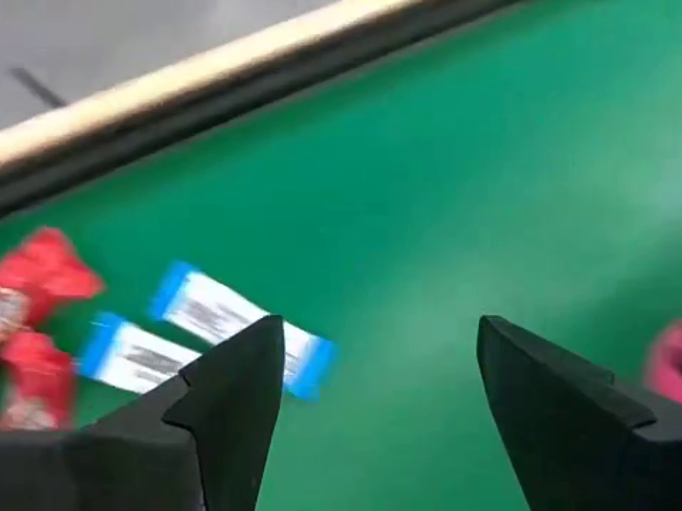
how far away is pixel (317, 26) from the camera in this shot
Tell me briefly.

Depth: 27.3 centimeters.

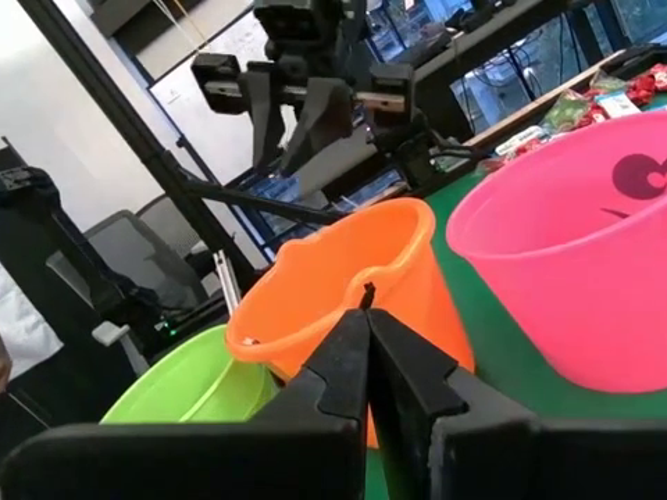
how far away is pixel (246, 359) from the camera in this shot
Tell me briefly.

Depth: 26.7 centimeters.

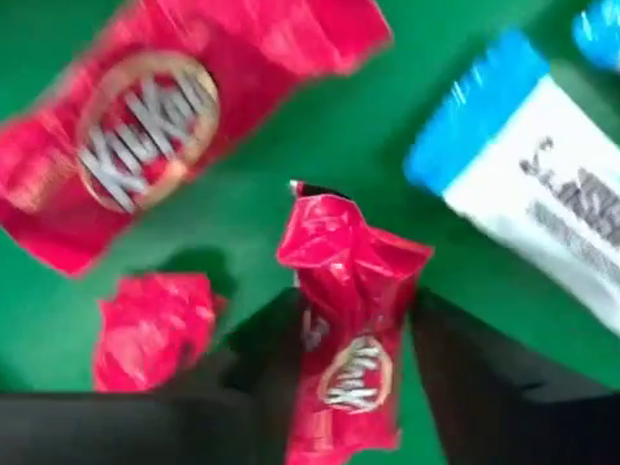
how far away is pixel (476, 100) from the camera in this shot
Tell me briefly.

Depth: 8.2 centimeters.

